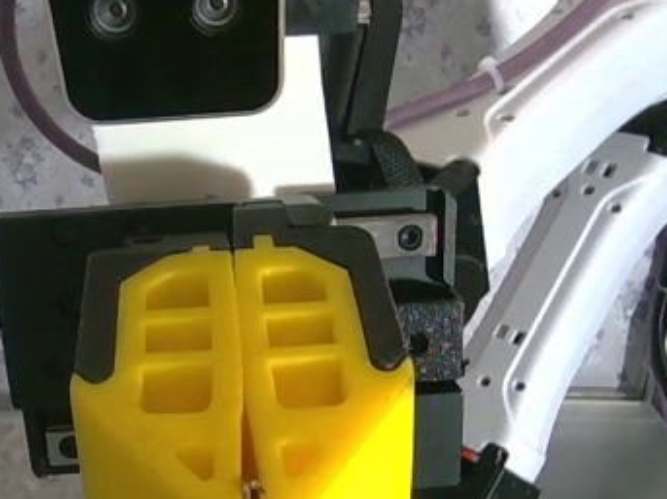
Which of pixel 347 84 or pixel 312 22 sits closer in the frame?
pixel 312 22

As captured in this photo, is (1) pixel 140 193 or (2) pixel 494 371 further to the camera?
(2) pixel 494 371

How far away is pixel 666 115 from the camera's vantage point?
16.91 inches

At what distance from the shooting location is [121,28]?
0.454ft

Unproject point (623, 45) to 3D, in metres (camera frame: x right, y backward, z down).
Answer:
(0.128, -0.373, -0.090)

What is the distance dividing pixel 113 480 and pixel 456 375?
0.094 m

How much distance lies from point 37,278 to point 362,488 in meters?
0.085

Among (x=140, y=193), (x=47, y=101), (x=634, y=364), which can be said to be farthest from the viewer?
(x=634, y=364)

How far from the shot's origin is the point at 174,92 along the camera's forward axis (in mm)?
146

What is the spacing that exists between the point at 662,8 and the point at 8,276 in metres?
0.336

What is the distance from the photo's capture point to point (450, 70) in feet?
2.248

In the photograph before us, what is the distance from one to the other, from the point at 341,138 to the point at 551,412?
240 millimetres

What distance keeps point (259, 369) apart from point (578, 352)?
1.174 ft

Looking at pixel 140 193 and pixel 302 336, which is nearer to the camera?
pixel 302 336

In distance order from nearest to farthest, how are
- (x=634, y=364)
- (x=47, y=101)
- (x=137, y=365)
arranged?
(x=137, y=365) < (x=47, y=101) < (x=634, y=364)

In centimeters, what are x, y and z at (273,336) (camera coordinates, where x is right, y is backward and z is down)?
(-1.0, -12.1, 1.4)

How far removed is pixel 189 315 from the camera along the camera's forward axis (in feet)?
0.395

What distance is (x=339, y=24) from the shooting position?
0.157 m

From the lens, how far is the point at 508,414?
411 millimetres

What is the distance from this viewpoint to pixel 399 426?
107mm

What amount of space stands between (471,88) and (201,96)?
22.3cm

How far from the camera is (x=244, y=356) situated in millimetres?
113

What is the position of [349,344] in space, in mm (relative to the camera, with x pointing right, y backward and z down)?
(2, -116, 15)
